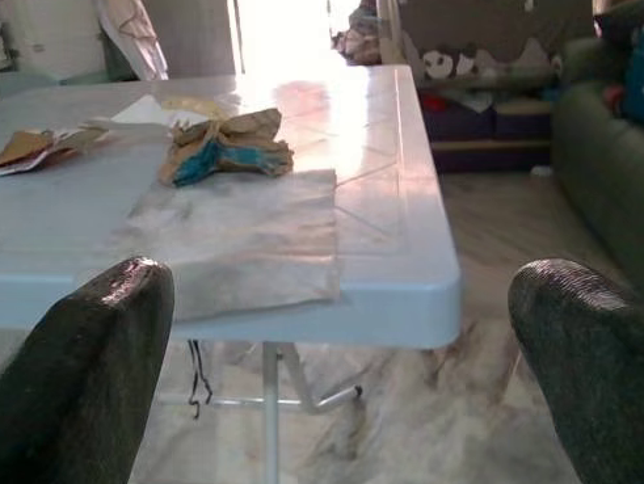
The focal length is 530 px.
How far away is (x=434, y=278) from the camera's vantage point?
0.272m

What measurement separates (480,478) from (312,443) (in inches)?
12.85

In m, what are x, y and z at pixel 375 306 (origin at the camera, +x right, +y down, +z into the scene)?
(0.027, 0.033, 0.271)

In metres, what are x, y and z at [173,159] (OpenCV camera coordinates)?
(-0.122, -0.068, 0.431)

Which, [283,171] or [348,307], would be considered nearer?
[348,307]

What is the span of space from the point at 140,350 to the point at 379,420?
3.708 ft

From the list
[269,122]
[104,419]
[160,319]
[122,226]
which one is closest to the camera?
[104,419]

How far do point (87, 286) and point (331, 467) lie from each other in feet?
3.427

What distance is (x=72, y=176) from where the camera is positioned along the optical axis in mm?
453

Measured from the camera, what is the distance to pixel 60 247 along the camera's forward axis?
12.97 inches

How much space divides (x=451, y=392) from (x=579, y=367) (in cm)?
119.7

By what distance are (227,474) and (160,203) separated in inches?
31.53

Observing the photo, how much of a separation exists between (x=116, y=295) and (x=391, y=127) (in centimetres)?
50.0

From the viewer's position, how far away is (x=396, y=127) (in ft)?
1.804

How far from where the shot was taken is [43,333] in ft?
0.213

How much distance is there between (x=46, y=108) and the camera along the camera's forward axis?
800mm

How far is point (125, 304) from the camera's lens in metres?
0.075

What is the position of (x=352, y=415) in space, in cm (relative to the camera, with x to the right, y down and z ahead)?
(6.3, 37.5, 115.2)

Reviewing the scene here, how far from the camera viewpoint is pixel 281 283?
0.278 meters

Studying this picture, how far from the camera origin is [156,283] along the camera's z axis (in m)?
0.091

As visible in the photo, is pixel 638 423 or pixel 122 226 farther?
pixel 122 226

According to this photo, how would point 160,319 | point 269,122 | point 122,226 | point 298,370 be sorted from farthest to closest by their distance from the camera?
point 298,370
point 269,122
point 122,226
point 160,319

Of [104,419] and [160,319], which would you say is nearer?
[104,419]
